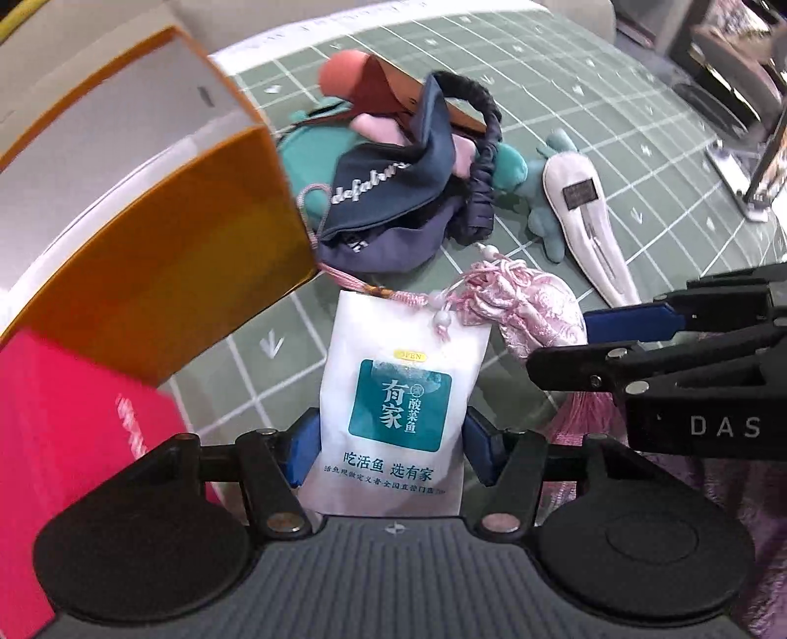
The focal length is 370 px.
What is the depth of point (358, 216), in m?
0.191
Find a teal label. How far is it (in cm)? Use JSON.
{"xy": [400, 407], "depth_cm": 13.6}
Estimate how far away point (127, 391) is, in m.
0.145
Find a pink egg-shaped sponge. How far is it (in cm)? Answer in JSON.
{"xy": [340, 72], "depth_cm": 23.5}
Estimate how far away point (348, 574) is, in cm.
4.8
